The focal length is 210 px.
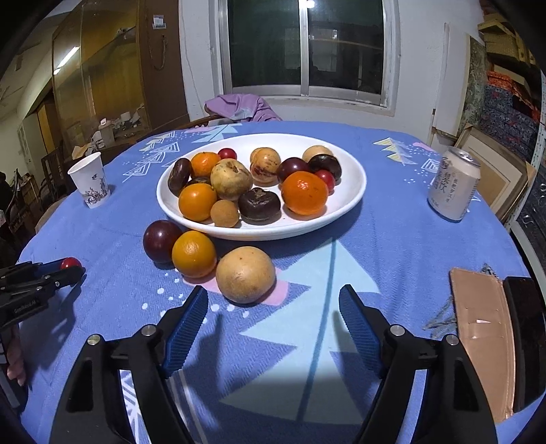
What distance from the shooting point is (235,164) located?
208 mm

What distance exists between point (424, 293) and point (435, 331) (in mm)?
38

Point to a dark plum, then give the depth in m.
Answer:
(161, 241), 0.160 m

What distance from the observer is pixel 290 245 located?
0.19m

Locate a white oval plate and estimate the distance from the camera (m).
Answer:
(348, 171), 0.257 m

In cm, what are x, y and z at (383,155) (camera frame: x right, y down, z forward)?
(21.3, -15.2, 35.1)

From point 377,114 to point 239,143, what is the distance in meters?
1.16

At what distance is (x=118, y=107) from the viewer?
108.5 centimetres

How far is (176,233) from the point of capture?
0.554 feet

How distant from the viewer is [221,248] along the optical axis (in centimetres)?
19.3

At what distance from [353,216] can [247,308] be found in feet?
0.49

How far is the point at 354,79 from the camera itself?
3.351 ft

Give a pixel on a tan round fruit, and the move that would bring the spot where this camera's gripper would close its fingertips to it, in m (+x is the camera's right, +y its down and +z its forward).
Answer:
[245, 274], offset (-0.020, -0.009, 0.009)

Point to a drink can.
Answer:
(454,183)

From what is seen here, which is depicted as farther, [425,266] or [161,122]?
[161,122]

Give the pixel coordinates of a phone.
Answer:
[485,338]

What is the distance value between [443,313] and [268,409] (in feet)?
0.51

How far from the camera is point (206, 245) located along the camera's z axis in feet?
0.51

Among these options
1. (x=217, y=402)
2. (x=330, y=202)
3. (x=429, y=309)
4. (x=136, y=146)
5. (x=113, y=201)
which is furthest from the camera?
(x=136, y=146)

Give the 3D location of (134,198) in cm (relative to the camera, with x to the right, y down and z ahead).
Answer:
(-22.0, -5.4, 27.6)

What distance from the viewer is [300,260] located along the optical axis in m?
0.18

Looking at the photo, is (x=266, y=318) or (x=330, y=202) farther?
(x=330, y=202)
